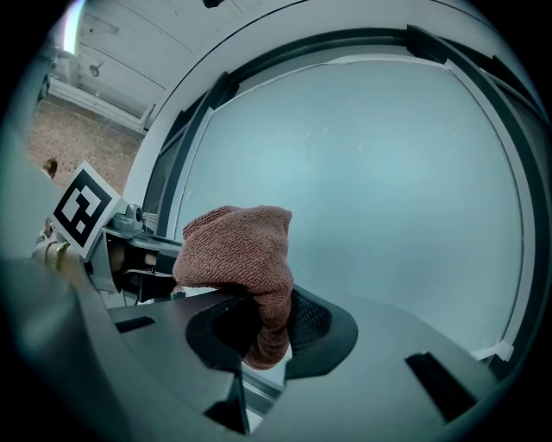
Prompt: I want to know how far the cloth at <238, 250> is from the camera.
Response: 7 cm

Prompt: Pixel <252, 212> or pixel <381, 229>: which one is nearer the camera?
Response: Pixel <252, 212>

Prompt: So how far away from us is pixel <237, 217> in this picture?
Response: 8 cm

Prompt: Need to know the nearer one: pixel <172, 136> or pixel <352, 110>.
Response: Pixel <352, 110>

Prompt: Report the depth value at pixel <355, 198>.
Response: 29 cm

Prompt: Distance of pixel <189, 270> from the lens?
Response: 6 cm

Prompt: Next, the distance between pixel <189, 270> and pixel <252, 212>.
Response: 5 cm

